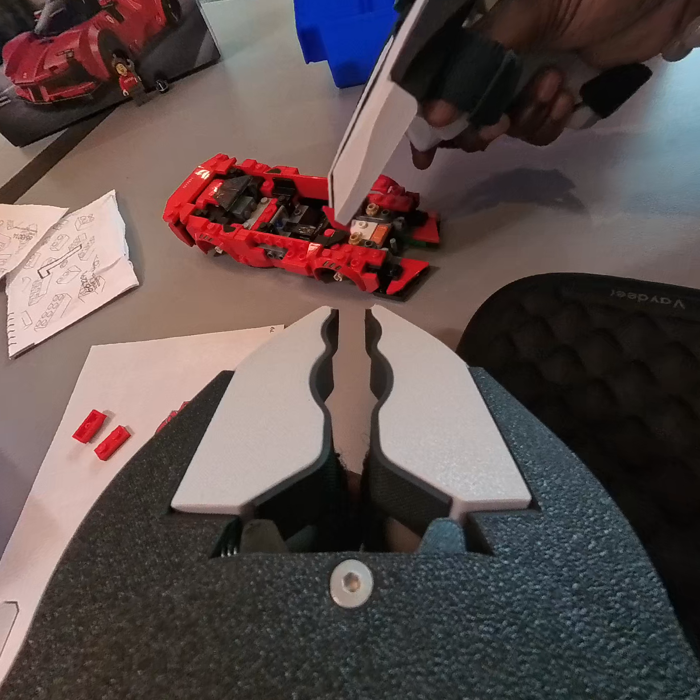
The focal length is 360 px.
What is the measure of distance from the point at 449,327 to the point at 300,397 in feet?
0.363

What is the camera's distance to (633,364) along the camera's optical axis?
0.132 metres

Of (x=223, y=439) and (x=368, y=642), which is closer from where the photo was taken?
(x=368, y=642)

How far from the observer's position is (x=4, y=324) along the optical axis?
0.845ft

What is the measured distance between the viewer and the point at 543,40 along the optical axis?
0.136 metres

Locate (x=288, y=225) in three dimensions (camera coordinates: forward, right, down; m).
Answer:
(0.227, -0.040, -0.081)

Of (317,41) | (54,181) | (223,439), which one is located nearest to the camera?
(223,439)

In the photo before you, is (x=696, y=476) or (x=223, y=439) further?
(x=696, y=476)

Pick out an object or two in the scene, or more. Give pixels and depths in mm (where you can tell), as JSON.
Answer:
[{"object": "open instruction booklet", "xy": [147, 379], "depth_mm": 204}, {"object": "grey table", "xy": [249, 115], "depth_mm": 328}, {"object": "partly built red lego car", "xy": [295, 230]}, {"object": "lego set box", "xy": [64, 22], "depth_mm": 342}, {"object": "black padded cushion", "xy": [642, 416], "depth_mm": 124}]

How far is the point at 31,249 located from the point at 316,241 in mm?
255

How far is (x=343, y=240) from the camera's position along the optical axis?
0.193 meters

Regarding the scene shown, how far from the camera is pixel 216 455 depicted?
2.92 inches

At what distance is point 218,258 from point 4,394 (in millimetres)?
153

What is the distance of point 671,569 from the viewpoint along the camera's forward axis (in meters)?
0.105

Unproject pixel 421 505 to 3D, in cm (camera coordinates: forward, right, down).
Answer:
(6.9, 1.3, 2.9)

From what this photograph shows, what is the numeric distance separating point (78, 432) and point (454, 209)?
0.797 ft

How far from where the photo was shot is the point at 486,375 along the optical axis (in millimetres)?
93

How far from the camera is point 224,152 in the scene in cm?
30.6
